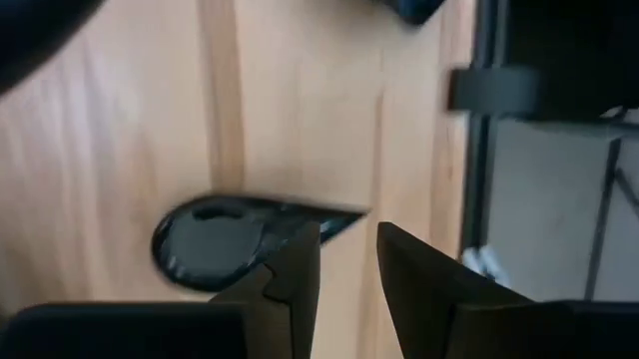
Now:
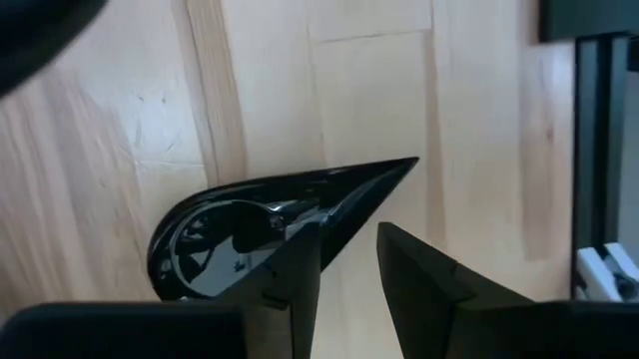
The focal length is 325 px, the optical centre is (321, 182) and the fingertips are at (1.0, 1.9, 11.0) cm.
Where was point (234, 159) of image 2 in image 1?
[235, 166]
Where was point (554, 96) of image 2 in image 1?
[455, 147]
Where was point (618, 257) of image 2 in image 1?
[486, 256]
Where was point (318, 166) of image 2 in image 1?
[296, 197]
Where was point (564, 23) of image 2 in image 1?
[464, 98]
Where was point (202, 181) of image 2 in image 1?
[208, 183]
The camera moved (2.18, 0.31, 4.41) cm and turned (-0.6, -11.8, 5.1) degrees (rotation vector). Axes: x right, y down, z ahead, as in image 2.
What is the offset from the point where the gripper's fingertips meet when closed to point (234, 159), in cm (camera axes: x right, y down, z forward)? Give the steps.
Match in image 1: (235, 166)
Lens distortion: small
With the camera's turn undone = (235, 166) rotated by (0.6, 11.8, -5.1) degrees = (303, 168)
Shift in x = 303 - 234 = 69 px
Pixels from centre = 303 - 321 = -18 px
Depth = (focal length · move right - pixels from centre · move ahead) / shift = (325 · 2.18 - (-18) · 4.41) / 69 = (708.5 - (-79.38)) / 69 = 787.88 / 69 = 11.4 cm
Right of the camera = (x - centre x) · depth / focal length = (234 - 321) · 11.4 / 325 = -3.1 cm
Down from the camera = (y - centre y) · depth / focal length = (159 - 182) · 11.4 / 325 = -0.8 cm
From the fingertips = (right, down, depth) - fingertips = (-3.1, -0.8, 11.4) - (1.0, 1.9, 11.0) = (-4.1, -2.7, 0.4) cm
Would closing now pinch that exact spot? no
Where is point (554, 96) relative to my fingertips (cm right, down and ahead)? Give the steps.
Match in image 1: (455, 147)
Lens distortion: small
With the camera's turn undone = (455, 147) rotated by (0.6, 11.8, -5.1) degrees = (538, 123)
Shift in y = 123 - 96 = 27 px
Pixels from centre = 123 - 182 = -59 px
Depth = (focal length · move down - pixels from centre · move ahead) / shift = (325 · 0.31 - (-59) · 4.41) / 27 = (100.75 - (-260.19)) / 27 = 360.94 / 27 = 13.4 cm
Right of the camera ≈ 9.8 cm
Down from the camera ≈ -3.6 cm
From the fingertips = (right, down, depth) - fingertips = (9.8, -3.6, 13.4) - (1.0, 1.9, 11.0) = (8.8, -5.5, 2.4) cm
Would closing now pinch that exact spot? no
